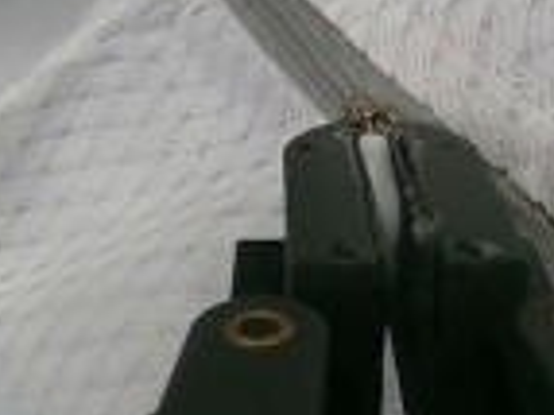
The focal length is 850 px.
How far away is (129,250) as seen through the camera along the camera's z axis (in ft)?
0.466

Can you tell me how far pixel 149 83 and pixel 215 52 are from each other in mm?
14

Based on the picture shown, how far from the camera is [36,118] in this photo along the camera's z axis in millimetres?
159

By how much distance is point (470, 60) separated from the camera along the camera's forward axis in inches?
4.80

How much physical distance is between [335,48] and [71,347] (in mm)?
64

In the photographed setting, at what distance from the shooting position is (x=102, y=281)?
14.2 centimetres

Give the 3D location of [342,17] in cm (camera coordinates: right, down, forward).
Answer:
(1.1, -3.1, 13.6)

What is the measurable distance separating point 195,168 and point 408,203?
0.064m

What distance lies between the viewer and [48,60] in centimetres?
16.5

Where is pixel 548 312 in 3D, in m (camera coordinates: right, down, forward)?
(0.023, 0.009, 0.070)

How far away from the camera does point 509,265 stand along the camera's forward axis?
0.071 m

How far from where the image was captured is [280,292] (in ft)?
0.270

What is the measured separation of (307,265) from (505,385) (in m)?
0.020

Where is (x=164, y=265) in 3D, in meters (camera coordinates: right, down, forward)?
(-0.018, 0.009, 0.137)

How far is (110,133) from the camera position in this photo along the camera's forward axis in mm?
151

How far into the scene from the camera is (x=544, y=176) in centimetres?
11.0

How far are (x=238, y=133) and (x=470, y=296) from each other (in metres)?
0.074

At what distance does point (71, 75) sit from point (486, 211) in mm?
102
